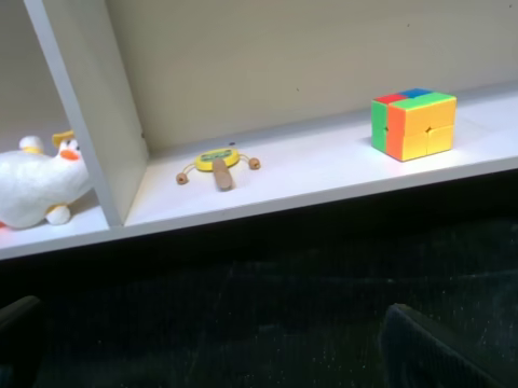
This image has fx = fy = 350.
Question: gripper pushed 30 centimeters where it points... still short of the multicoloured puzzle cube at column 413, row 113?
Answer: No

Question: sideways move needed to align with the multicoloured puzzle cube at column 413, row 113, in centimetres? Tell me briefly.
Answer: Roughly 17 centimeters right.

Question: Compute the distance along the gripper's forward axis from the finger tips to the small yellow hat at column 63, row 136. I need it in centimetres. Tell me briefly.
Answer: Around 25 centimeters to go.

Question: right shift needed to reach the small yellow hat at column 63, row 136?
Answer: No

